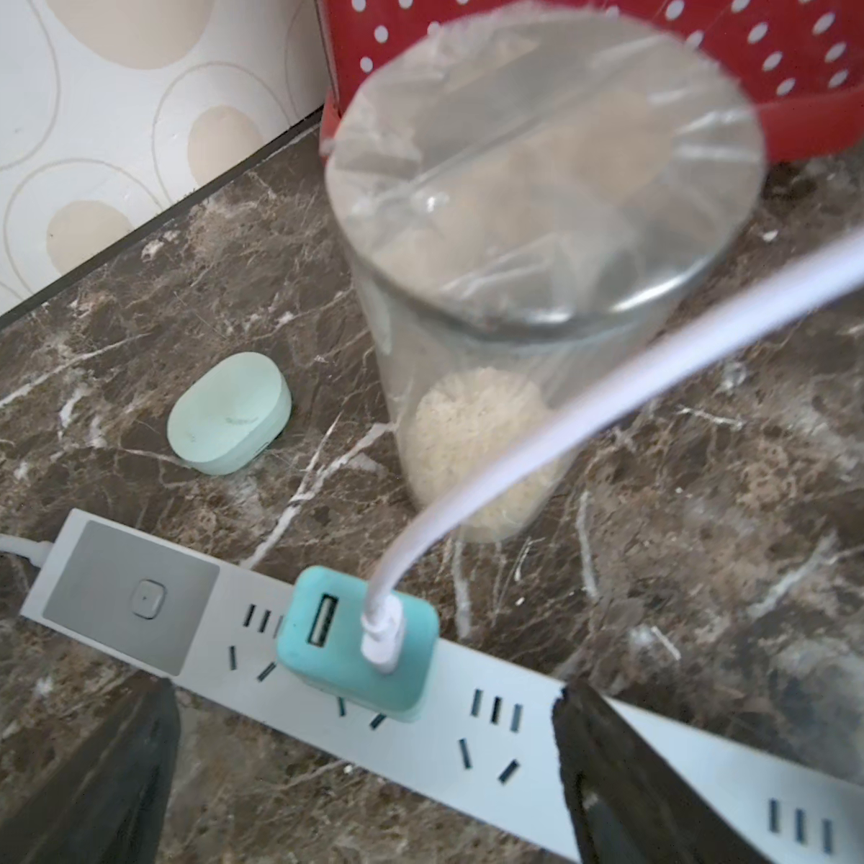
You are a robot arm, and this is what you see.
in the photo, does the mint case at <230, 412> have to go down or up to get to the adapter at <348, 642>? down
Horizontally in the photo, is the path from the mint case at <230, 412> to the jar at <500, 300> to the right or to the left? right
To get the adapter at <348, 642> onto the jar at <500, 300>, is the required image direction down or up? up
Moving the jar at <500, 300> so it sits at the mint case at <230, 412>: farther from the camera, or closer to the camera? farther
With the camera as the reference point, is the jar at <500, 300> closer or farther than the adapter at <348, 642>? closer
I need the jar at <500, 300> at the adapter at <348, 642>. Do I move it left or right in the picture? left
